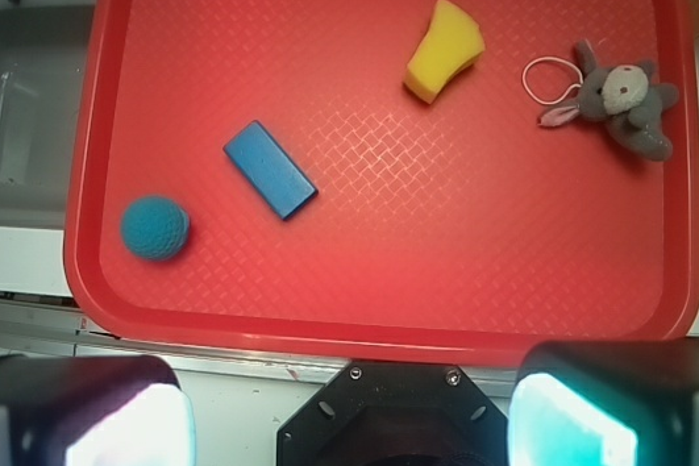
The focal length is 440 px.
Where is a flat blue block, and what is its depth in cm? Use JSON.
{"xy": [270, 169], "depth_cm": 28.0}
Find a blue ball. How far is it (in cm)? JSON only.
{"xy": [153, 228], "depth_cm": 25.9}
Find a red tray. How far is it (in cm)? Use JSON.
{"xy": [462, 300], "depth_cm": 28.5}
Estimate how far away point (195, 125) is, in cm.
30.0
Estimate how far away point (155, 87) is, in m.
0.304
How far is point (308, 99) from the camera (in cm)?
30.0
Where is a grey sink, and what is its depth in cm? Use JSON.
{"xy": [0, 128], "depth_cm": 31.5}
